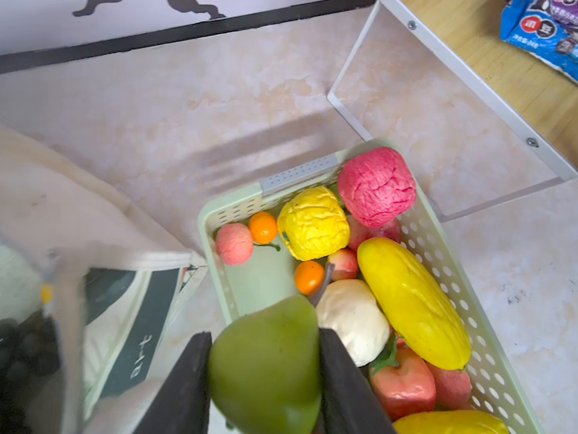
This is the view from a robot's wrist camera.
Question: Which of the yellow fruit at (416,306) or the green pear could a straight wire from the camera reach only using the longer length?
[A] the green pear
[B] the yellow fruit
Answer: [B]

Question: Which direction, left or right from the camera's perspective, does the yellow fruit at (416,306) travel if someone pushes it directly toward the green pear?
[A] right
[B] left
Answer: [B]

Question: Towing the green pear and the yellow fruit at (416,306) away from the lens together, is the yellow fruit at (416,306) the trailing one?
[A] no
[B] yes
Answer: [A]

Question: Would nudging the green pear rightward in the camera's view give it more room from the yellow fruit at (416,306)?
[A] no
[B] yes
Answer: [A]

